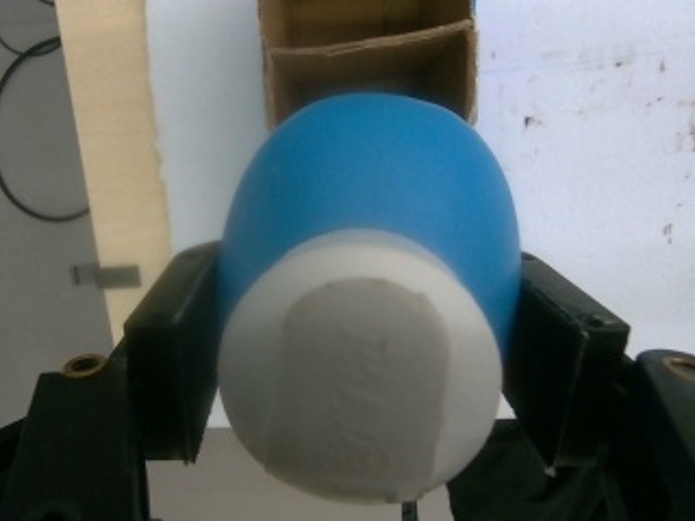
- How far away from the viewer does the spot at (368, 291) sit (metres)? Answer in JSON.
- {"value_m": 0.063}
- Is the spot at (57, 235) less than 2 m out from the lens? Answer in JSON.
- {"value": true}
